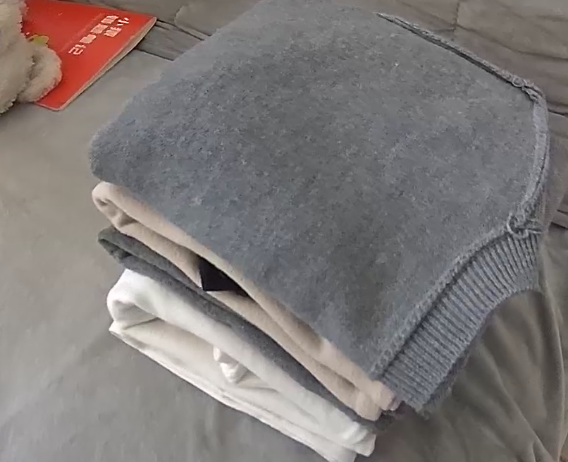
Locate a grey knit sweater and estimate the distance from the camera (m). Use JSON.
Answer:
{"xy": [329, 142], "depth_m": 0.226}

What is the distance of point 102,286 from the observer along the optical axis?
0.341 m

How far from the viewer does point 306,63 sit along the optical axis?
0.240 meters

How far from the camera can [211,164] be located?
215mm

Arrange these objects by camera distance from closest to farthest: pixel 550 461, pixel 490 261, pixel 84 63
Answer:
pixel 490 261
pixel 550 461
pixel 84 63

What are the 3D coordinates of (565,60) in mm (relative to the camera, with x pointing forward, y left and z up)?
(395, -247, 157)

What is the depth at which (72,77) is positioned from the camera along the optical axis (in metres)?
0.494

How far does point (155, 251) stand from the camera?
0.873 feet

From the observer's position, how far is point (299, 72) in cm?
23.8

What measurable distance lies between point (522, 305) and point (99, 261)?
1.037 feet

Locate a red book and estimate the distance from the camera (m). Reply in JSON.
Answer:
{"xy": [89, 39], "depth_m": 0.529}

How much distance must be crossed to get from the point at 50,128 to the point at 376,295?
1.211 ft

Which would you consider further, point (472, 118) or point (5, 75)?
point (5, 75)

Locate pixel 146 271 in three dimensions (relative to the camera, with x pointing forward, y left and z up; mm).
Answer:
(271, 72, -21)

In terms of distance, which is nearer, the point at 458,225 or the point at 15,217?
the point at 458,225

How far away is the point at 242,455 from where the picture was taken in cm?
27.7

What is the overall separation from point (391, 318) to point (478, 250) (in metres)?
0.045

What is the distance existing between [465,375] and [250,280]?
196 millimetres

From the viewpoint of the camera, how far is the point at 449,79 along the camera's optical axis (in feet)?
0.788
